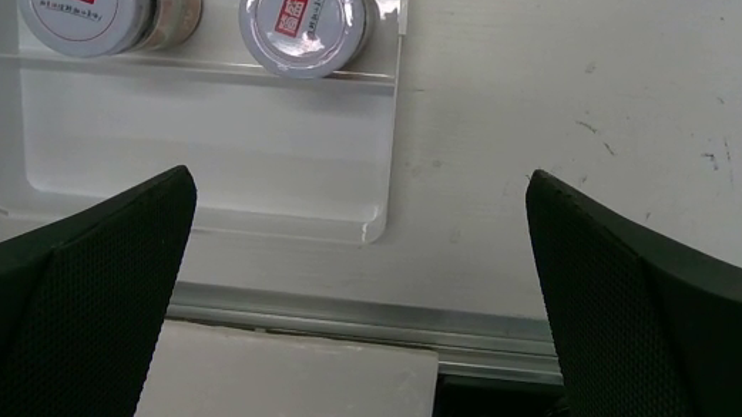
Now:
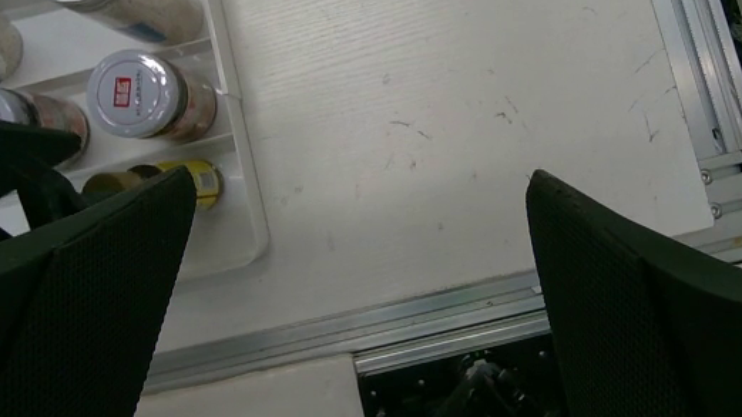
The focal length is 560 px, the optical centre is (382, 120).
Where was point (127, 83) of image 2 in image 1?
[301, 4]
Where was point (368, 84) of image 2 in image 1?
[565, 66]
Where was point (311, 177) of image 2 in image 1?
[457, 153]
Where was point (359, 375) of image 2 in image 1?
[440, 376]
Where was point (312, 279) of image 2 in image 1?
[420, 265]
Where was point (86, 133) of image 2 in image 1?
[198, 14]
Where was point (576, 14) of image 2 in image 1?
out of view
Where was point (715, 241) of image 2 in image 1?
out of view
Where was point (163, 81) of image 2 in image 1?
[348, 17]
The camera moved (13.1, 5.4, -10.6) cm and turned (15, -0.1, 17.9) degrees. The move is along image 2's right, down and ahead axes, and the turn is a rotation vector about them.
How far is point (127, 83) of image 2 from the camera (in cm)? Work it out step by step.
Same point in image 1: (301, 4)
Lens distortion: small
Corrected for the turn = (301, 4) rotated by (-15, 0.1, -17.9) degrees = (294, 180)
Disparity in x = 294 - 127 = 167 px
Pixels from centre = 294 - 382 = -88 px
Depth = (focal length · move right - pixels from centre · move ahead) / disparity = (560 · 13.1 - (-88) · (-10.6)) / 167 = (7336 - 932.8) / 167 = 6403.2 / 167 = 38.3 cm
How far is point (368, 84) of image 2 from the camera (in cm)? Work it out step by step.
Same point in image 1: (565, 66)
Lens distortion: small
Corrected for the turn = (565, 66) rotated by (-15, 0.1, -17.9) degrees = (563, 157)
Disparity in x = 563 - 368 = 195 px
Pixels from centre = 563 - 382 = 181 px
Depth = (focal length · move right - pixels from centre · move ahead) / disparity = (560 · 13.1 - 181 · (-10.6)) / 195 = (7336 - (-1918.6)) / 195 = 9254.6 / 195 = 47.5 cm
